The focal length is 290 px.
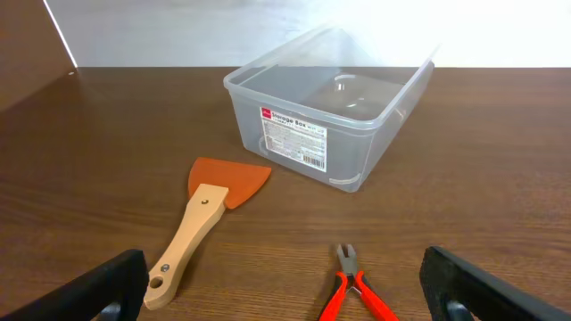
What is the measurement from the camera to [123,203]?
322 mm

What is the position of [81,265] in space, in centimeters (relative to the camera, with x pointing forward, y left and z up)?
(26.6, 19.0, -9.7)

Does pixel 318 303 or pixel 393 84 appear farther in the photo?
pixel 393 84

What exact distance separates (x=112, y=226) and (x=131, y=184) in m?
0.062

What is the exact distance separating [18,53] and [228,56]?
0.378 metres

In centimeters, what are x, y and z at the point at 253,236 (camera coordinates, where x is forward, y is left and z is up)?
(28.2, 3.2, -7.4)

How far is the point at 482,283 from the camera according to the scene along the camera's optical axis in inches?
2.66

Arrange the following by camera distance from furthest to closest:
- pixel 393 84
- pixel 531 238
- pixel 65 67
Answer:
pixel 65 67, pixel 393 84, pixel 531 238

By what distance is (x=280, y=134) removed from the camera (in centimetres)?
32.3

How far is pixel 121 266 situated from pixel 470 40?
0.646m

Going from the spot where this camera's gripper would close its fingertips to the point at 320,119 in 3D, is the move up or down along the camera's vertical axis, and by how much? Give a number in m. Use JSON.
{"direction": "up", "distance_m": 0.073}

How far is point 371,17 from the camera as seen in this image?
0.524 meters

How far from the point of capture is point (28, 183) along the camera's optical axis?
0.355 metres

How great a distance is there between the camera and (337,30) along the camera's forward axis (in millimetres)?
546

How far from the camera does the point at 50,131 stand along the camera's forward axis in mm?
444

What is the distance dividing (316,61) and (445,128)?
24.0cm

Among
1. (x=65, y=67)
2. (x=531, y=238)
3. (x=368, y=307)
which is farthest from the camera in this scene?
(x=65, y=67)

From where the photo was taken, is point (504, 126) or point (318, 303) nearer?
point (318, 303)

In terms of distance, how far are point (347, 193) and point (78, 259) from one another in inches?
10.84

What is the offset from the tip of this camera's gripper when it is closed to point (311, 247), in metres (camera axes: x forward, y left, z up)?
(0.176, -0.025, -0.047)

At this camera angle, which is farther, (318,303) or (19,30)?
(19,30)

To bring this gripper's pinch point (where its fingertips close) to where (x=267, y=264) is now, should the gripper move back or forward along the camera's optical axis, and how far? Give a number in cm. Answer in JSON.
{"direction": "forward", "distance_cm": 16.4}

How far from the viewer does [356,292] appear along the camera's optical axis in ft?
0.772

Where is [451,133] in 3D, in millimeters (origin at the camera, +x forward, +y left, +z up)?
(400, -229, 39)

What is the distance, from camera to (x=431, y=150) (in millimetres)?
372

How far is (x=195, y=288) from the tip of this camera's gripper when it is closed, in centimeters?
18.4
